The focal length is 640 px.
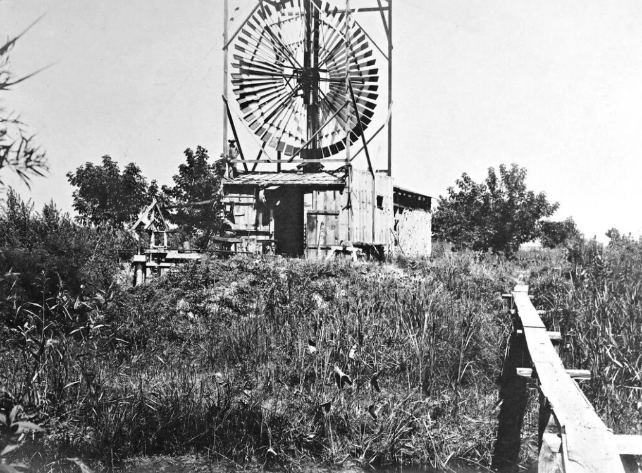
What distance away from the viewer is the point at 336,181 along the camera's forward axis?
55.9 ft

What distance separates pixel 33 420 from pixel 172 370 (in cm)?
195

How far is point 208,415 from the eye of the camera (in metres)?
6.67

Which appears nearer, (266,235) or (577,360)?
(577,360)

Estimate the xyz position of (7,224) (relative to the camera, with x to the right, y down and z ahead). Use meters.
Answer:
(-5.41, -0.22, 11.21)

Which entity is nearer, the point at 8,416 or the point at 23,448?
the point at 8,416

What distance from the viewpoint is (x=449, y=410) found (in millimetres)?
7042

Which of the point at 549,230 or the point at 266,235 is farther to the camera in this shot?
the point at 549,230

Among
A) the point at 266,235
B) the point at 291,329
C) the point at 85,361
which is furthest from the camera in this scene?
the point at 266,235

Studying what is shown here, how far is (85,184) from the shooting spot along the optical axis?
20.5m

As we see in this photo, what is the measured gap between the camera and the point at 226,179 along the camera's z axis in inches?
698

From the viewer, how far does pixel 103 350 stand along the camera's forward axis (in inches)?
348

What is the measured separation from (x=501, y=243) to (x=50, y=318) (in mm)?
25871

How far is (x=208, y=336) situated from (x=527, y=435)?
4589 mm

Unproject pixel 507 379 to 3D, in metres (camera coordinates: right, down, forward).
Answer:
(2.20, 1.68, 7.50)

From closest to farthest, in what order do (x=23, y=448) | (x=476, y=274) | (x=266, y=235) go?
(x=23, y=448) → (x=476, y=274) → (x=266, y=235)

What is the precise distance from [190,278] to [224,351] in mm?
3132

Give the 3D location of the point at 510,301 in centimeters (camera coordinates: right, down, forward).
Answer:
(261, 90, 878)

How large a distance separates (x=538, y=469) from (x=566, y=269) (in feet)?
23.7

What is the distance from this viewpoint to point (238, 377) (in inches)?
296

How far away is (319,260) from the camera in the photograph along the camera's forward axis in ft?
40.9

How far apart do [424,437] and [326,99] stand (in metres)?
14.0

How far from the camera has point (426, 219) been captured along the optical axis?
26.2m
